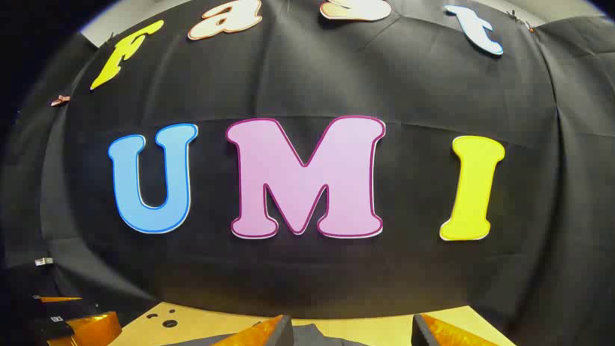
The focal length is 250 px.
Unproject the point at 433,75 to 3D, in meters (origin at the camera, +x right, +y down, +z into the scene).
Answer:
(0.312, -0.314, 0.531)

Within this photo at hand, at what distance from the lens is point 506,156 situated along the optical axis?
51.8 centimetres

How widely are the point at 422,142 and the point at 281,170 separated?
34.7cm

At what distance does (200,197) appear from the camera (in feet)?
1.89

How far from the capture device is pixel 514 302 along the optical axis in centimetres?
49.3

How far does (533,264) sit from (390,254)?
563mm

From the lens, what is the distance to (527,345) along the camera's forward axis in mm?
323

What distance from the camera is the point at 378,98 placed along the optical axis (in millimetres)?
541

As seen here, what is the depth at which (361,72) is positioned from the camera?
0.54m

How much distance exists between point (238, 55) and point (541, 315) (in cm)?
128.3

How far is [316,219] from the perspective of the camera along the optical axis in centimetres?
56.3

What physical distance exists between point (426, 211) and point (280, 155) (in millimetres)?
390

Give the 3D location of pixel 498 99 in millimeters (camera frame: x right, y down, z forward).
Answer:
(539, -287, 518)

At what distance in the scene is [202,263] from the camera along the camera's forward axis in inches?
23.06
